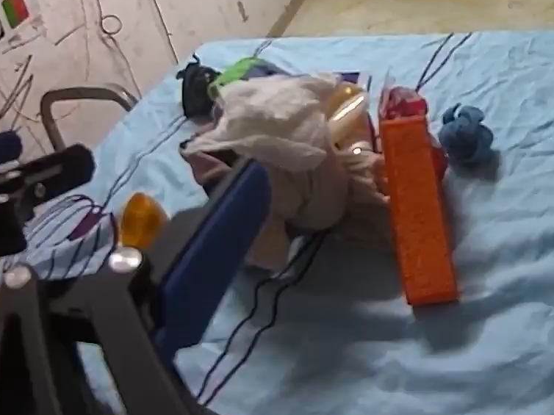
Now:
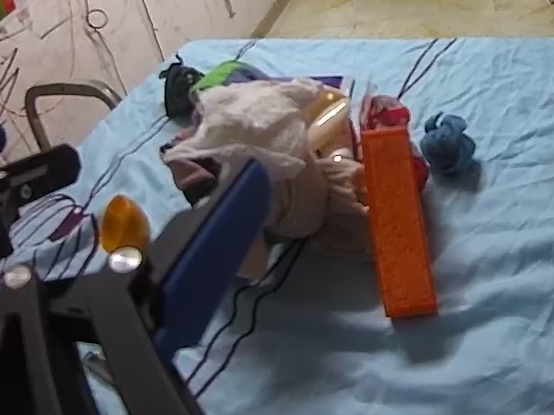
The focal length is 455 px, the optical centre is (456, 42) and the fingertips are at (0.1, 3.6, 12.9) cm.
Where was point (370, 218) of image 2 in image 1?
[391, 207]
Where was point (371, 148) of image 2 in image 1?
[391, 138]
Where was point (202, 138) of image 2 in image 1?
[223, 130]
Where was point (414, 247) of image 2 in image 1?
[436, 235]
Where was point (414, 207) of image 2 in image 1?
[435, 195]
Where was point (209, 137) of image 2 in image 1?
[231, 129]
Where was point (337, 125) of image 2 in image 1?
[356, 119]
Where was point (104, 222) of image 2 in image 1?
[124, 220]
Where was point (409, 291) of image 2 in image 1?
[432, 278]
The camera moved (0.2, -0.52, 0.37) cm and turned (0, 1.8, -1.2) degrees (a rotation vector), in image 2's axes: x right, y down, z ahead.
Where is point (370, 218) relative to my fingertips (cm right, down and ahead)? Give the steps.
In image 1: (391, 207)
Lens distortion: too large to triangulate
Depth by eye: about 19.5 cm
Right of the camera: about -4.0 cm
Down from the camera: about 8.1 cm
From the fingertips = (right, down, depth) - fingertips = (-4.0, 8.1, 19.5) - (0.1, 3.6, 12.9) = (-4.1, 4.5, 6.6) cm
Would closing now pinch that exact spot? no
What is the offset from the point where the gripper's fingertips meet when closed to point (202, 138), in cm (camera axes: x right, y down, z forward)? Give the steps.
In image 1: (223, 130)
Lens distortion: too large to triangulate
Depth by eye: about 17.6 cm
Right of the camera: about -11.3 cm
Down from the camera: about 4.3 cm
From the fingertips = (right, down, depth) - fingertips = (-11.3, 4.3, 17.6) - (0.1, 3.6, 12.9) = (-11.4, 0.7, 4.7) cm
Would closing now pinch that exact spot? no
